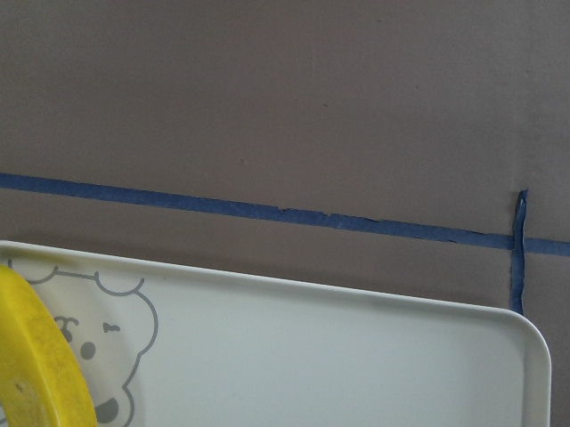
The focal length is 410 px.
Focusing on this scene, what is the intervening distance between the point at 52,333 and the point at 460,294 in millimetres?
257

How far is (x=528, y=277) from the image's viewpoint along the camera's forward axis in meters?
0.28

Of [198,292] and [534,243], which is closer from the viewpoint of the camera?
[198,292]

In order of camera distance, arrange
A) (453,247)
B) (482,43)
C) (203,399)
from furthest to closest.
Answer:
(482,43)
(453,247)
(203,399)

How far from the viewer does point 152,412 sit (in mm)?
255

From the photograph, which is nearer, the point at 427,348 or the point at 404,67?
the point at 427,348

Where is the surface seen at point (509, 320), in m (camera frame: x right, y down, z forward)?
(0.146, 0.069, 0.270)

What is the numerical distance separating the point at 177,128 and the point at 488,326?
0.811 ft

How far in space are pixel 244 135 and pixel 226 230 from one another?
0.221 ft

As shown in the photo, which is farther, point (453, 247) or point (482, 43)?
point (482, 43)

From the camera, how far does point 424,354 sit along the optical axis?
0.27 meters

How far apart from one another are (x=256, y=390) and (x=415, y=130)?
8.12 inches

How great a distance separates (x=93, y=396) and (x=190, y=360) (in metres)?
0.06

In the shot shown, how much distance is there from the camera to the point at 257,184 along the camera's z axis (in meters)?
0.28

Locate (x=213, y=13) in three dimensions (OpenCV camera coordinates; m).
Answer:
(-0.052, -0.146, 0.298)

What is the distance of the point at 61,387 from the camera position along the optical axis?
0.751 feet

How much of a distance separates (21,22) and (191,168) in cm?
16.0

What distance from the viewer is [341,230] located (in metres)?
0.28

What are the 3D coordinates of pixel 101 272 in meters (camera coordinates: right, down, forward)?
(-0.117, 0.036, 0.265)

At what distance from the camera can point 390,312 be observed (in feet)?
0.89

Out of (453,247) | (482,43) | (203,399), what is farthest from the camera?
(482,43)

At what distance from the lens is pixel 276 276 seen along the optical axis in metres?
0.27

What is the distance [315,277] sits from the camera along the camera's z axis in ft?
0.90
